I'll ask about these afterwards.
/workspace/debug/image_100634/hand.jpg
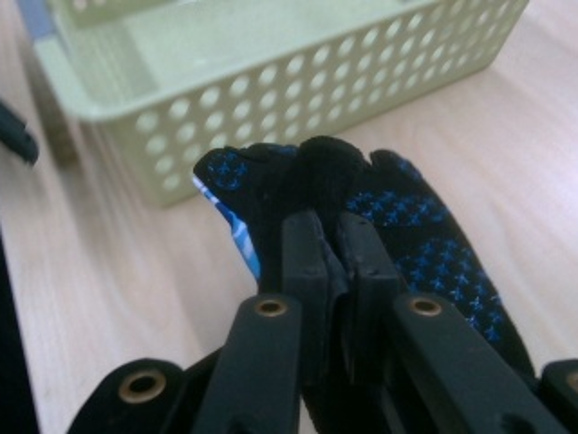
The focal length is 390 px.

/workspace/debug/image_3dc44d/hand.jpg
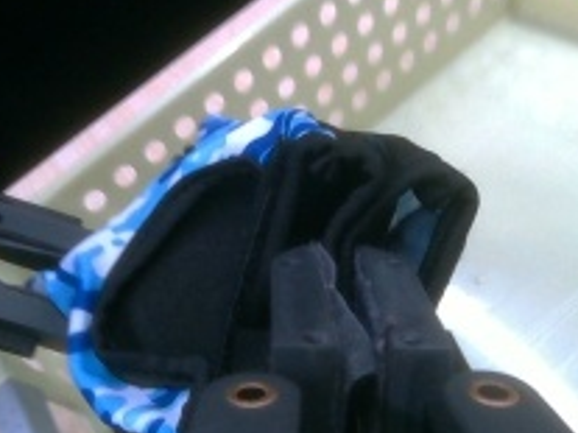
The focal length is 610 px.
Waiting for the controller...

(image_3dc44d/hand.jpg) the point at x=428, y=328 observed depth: 7.7 centimeters
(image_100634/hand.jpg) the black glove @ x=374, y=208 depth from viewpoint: 12.2 centimeters
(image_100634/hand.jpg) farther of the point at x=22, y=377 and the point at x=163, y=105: the point at x=22, y=377
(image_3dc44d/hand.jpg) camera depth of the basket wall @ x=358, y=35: 27.1 centimeters
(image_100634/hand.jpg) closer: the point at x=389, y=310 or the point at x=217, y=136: the point at x=389, y=310
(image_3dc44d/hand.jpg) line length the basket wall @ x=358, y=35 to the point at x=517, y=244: 11.3 centimeters
